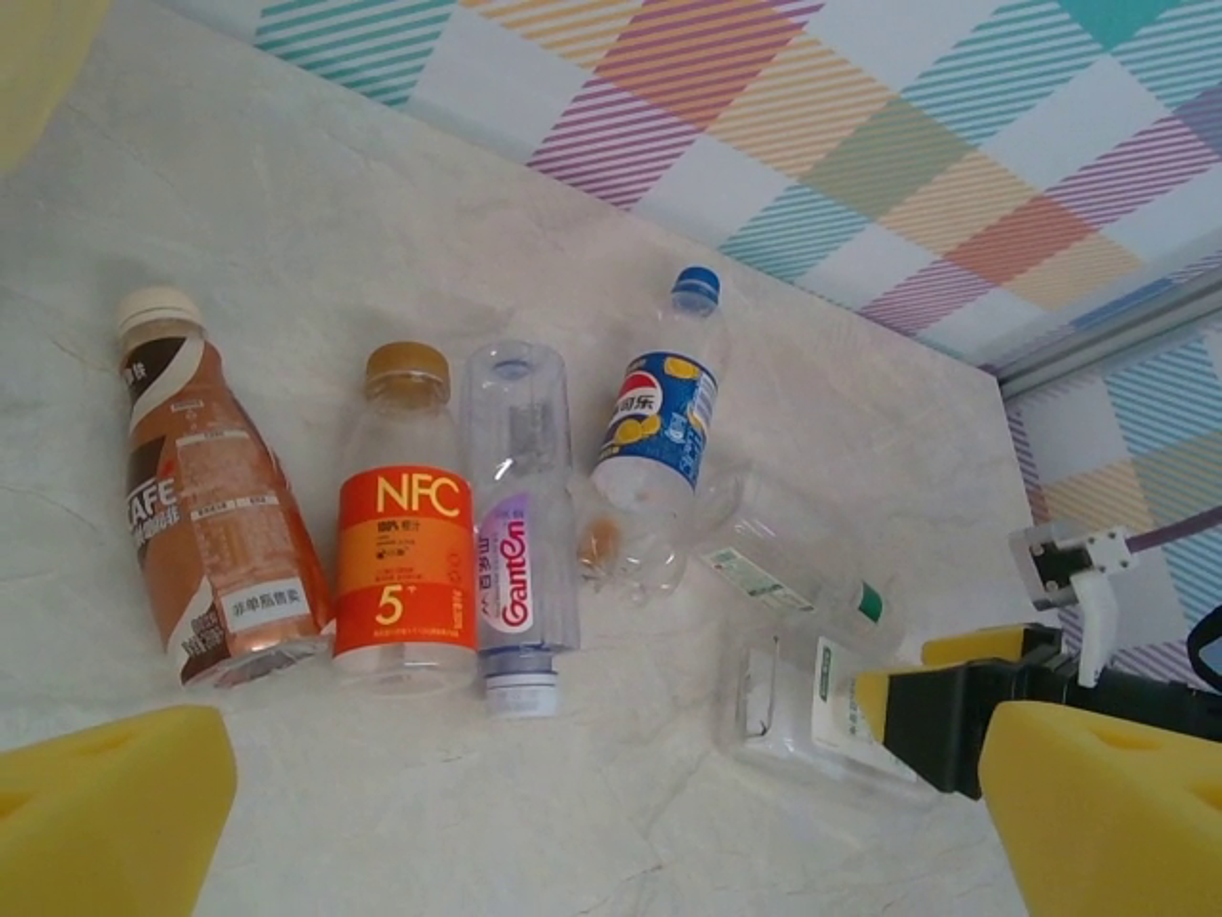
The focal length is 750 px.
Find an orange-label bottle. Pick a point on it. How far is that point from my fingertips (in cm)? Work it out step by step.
Where the fingertips would meet: at (606, 744), depth ≈ 9.3 cm
Orange-label bottle: at (405, 514), depth ≈ 30.6 cm
Ahead = object depth - fingertip depth = 30.6 - 9.3 = 21.3 cm
Right of the fingertips ≈ -8.0 cm
Down from the fingertips ≈ -1.3 cm
Distance = √(ahead² + right² + down²) = √(21.3² + (-8.0)² + (-1.3)²) = 22.8 cm
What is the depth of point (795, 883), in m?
0.420
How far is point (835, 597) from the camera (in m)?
0.458
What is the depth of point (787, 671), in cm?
47.2
